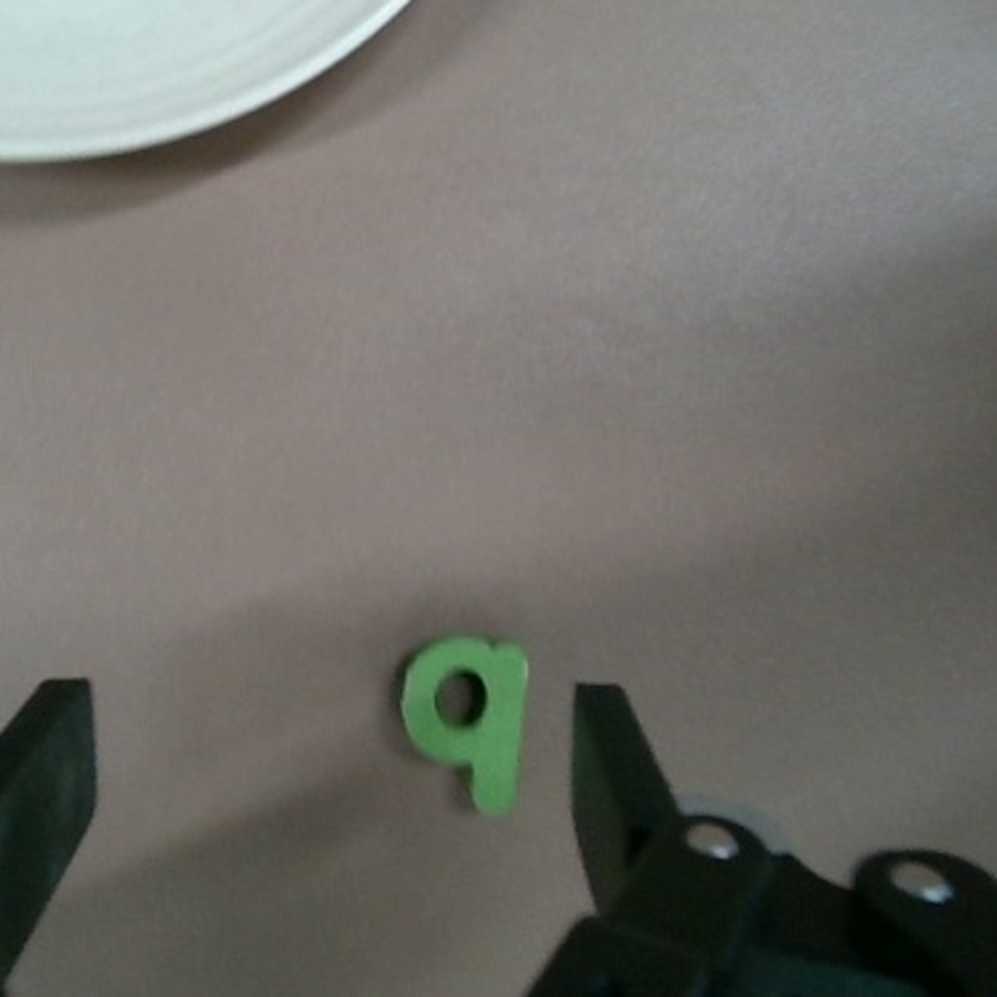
Which direction, left or right, aligns the end effector with the small green letter? Tell me briefly.
Answer:
Right, judging by the image.
How far should I advance the hand so its fingertips are level with the small green letter (centimeters)? A rough figure will do. Tell me briefly.
Answer:
3 cm.
